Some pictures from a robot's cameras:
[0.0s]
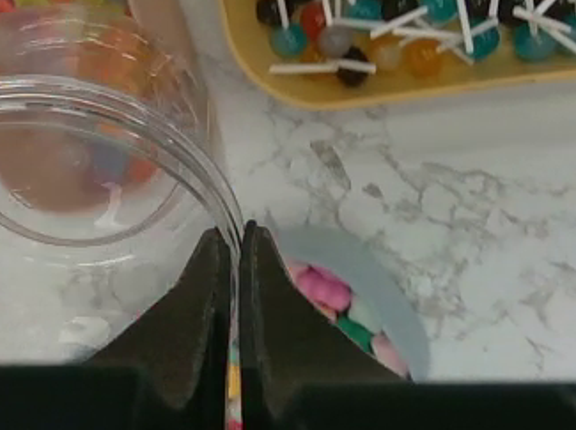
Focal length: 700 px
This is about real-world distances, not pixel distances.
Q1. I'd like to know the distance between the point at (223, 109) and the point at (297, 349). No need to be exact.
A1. About 0.24 m.

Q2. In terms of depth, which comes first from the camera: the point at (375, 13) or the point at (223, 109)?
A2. The point at (375, 13).

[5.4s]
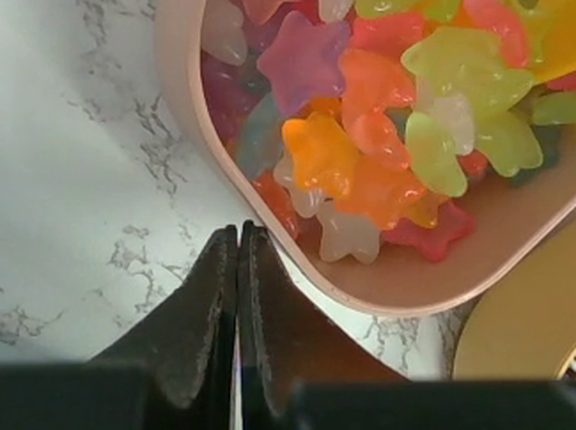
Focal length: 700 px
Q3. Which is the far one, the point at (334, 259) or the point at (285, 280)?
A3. The point at (334, 259).

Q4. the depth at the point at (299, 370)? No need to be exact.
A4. About 0.08 m.

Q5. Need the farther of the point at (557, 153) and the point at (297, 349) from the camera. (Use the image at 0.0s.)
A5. The point at (557, 153).

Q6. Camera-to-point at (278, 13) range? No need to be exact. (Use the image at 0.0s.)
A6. About 0.28 m.

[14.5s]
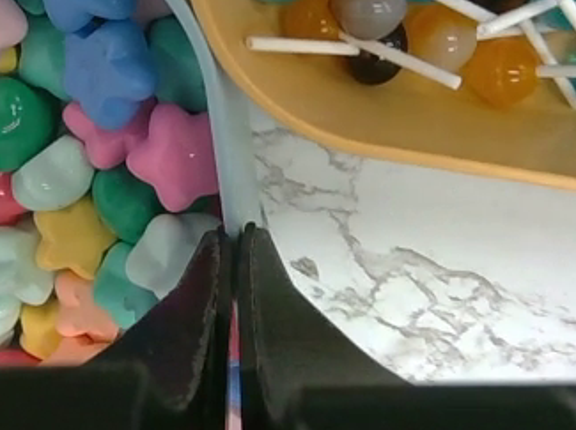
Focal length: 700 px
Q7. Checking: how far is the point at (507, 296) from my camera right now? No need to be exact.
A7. About 0.20 m.

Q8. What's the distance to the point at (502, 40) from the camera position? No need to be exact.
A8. About 0.14 m.

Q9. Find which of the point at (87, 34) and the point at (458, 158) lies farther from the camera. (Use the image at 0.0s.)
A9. The point at (458, 158).

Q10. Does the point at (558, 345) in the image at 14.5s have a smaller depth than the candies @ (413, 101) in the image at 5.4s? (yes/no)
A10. No.

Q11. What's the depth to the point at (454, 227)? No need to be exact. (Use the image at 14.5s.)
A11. About 0.19 m.

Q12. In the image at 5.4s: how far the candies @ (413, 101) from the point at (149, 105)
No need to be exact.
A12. About 0.06 m.

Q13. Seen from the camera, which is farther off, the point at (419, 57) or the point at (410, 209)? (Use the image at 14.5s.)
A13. The point at (410, 209).

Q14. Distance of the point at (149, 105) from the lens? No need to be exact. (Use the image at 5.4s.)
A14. About 0.17 m.

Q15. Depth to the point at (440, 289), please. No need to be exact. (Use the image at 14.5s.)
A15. About 0.20 m.

